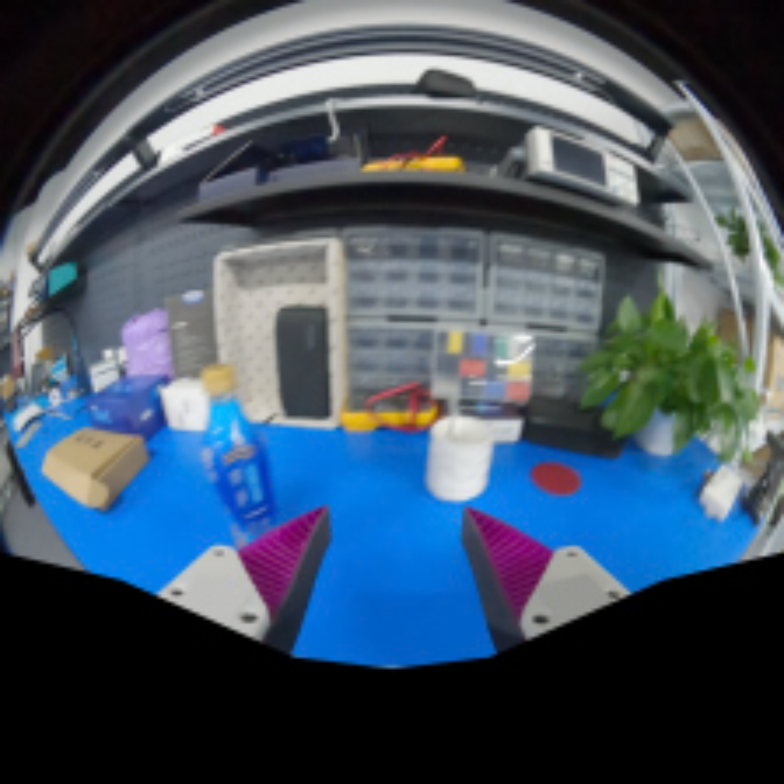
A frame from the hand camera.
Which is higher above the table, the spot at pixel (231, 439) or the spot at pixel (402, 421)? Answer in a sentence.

It's the spot at pixel (231, 439).

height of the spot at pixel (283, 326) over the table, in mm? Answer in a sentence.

Its height is 196 millimetres.

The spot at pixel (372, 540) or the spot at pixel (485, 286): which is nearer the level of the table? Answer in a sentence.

The spot at pixel (372, 540) is lower.

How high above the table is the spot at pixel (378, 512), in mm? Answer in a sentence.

Its height is 0 millimetres.

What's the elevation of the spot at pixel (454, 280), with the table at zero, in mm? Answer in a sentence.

It's 274 millimetres up.

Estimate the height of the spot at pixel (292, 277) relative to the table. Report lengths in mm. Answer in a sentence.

Its height is 283 millimetres.

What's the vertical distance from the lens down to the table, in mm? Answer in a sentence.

It's 291 millimetres up.

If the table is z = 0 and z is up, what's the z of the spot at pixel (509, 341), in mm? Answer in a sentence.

Its height is 167 millimetres.

